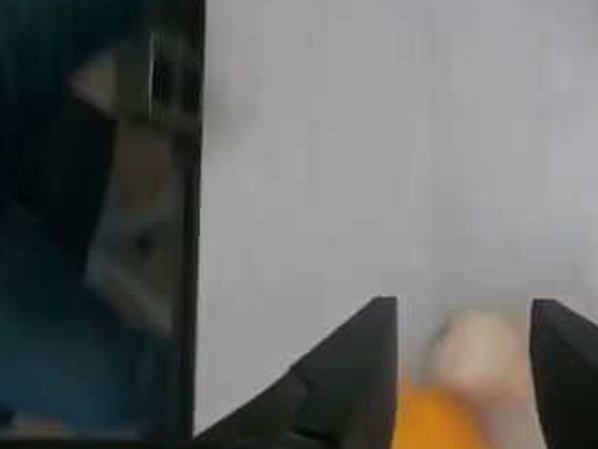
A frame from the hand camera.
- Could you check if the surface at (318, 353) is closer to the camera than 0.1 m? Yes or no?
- Yes
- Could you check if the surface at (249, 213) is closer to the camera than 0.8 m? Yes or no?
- Yes
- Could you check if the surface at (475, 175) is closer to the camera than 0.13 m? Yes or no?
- No
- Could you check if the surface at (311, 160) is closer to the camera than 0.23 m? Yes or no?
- No
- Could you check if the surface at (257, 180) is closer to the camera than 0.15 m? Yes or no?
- No
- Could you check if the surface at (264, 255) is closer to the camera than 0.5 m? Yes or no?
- Yes
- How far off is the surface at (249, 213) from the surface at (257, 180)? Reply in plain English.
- They're about 0.020 m apart.
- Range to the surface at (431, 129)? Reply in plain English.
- I'd say 0.317 m.
